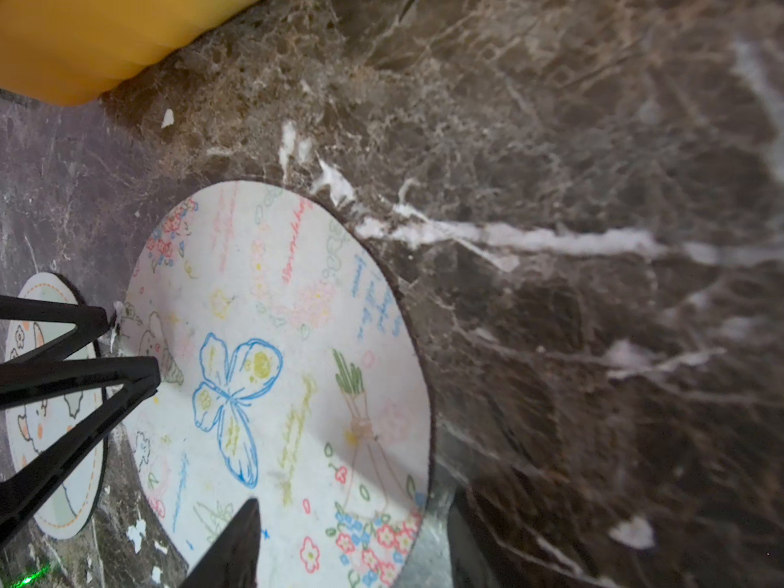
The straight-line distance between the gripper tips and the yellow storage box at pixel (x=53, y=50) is 20 centimeters.
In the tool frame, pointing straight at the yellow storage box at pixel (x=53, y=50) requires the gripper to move up.
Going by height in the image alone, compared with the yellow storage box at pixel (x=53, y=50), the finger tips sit lower.
